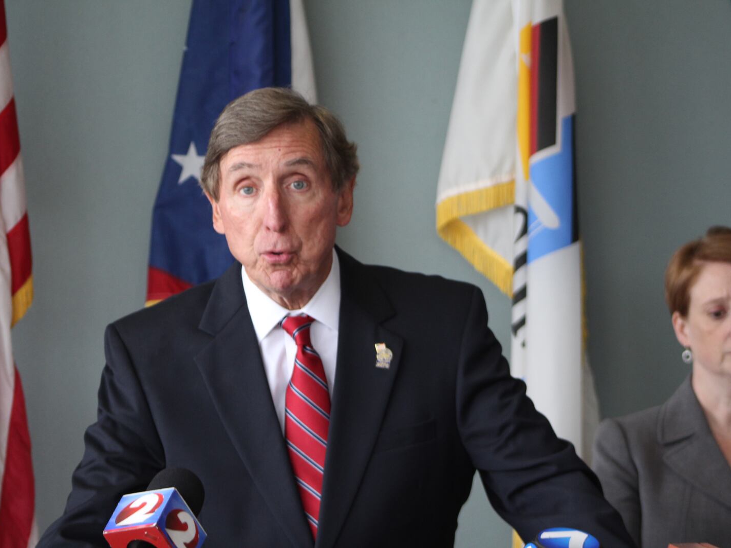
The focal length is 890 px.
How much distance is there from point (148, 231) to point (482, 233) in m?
1.25

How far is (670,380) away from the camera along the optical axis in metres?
3.62

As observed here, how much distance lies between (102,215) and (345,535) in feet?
6.47

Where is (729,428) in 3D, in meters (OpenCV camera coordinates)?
(0.97, 0.41, 2.38)

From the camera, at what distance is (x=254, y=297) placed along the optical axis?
196 centimetres

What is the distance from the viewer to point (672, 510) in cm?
230

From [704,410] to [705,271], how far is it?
38 cm

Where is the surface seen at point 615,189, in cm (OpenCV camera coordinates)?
(99, -34, 355)

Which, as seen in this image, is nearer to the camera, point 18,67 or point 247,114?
point 247,114

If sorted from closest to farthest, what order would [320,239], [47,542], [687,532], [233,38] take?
[47,542]
[320,239]
[687,532]
[233,38]

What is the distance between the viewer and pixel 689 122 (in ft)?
11.8

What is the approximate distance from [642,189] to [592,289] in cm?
45

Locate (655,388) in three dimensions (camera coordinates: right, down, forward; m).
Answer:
(1.17, 0.46, 3.62)

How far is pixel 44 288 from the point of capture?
3266mm

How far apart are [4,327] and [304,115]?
1522 mm

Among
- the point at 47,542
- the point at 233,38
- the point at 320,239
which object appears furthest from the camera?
the point at 233,38

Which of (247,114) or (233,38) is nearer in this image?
(247,114)

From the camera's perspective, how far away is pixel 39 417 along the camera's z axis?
3.26 meters

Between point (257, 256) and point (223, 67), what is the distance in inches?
59.7

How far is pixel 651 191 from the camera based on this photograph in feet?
11.7

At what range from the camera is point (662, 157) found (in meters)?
3.58

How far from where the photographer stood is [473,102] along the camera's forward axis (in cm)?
325
